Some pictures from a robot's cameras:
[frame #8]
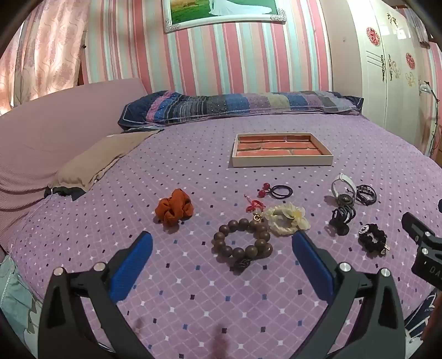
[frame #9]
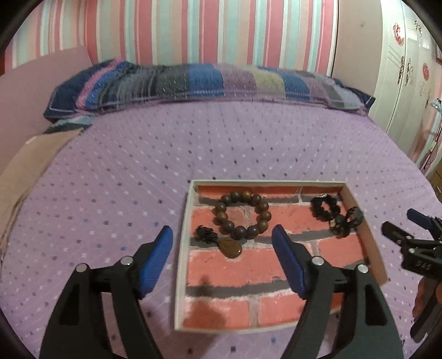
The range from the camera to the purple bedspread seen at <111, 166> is 38.1 cm.
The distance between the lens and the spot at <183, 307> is 17.6 cm.
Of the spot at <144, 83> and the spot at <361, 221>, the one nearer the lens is the spot at <361, 221>.
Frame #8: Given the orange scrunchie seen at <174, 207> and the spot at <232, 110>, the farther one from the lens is the spot at <232, 110>.
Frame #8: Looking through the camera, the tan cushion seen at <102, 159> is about 69.7 cm away.
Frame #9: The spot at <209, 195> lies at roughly 31.6 cm from the camera.
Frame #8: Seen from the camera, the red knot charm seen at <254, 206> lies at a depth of 35.1 cm.
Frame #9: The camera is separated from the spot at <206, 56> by 110.8 cm.
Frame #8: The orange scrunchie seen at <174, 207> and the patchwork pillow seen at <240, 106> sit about 112.2 cm from each other.
